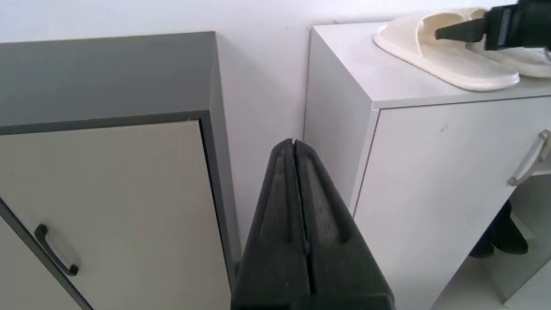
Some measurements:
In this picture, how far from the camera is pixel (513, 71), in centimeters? About 43.2 cm.
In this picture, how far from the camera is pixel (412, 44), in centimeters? About 49.7 cm.
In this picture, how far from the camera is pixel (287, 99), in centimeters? About 69.8 cm.
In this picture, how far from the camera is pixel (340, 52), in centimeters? About 50.2 cm.
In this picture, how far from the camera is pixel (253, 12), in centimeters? About 57.8 cm.
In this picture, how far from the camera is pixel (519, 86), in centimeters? About 44.2 cm.
